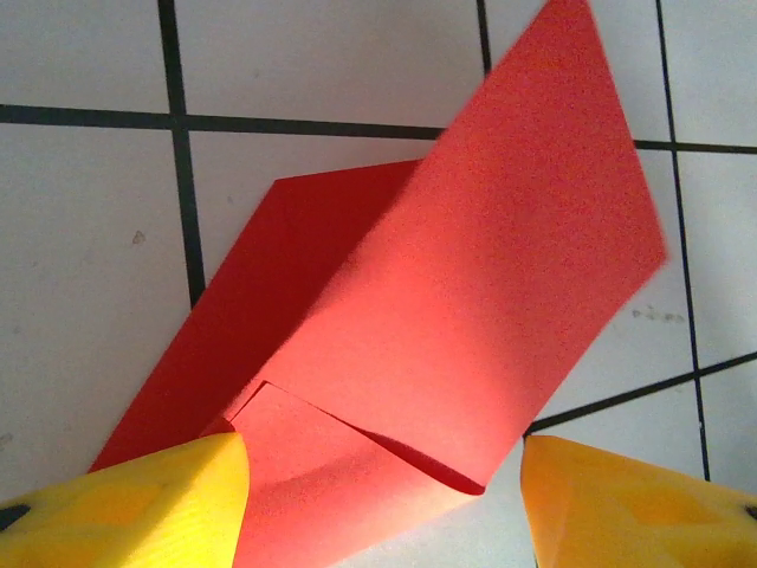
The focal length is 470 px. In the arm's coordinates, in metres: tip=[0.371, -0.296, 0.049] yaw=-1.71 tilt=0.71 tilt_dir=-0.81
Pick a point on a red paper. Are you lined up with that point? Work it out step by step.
Red paper: at (376, 363)
Where the gripper would land if it went straight down: (332, 430)
Error right in the image ≈ 0.011 m
Error up in the image ≈ 0.016 m
Image right, in the arm's axes = (cos(yaw), sin(yaw)) = (cos(-1.71), sin(-1.71)) = (-0.139, -0.990)
Image up, in the arm's axes = (-sin(yaw), cos(yaw)) = (0.990, -0.139)
Move = error right × image right + error up × image up = 0.011 × (-0.139, -0.990) + 0.016 × (0.990, -0.139) = (0.014, -0.013) m
Goal = tip + move = (0.371, -0.296) + (0.014, -0.013) = (0.385, -0.309) m
Length of the move = √(0.014² + (-0.013)²) = 0.019 m
Lined up (within 0.02 m)? 0.019 < 0.02, so yes
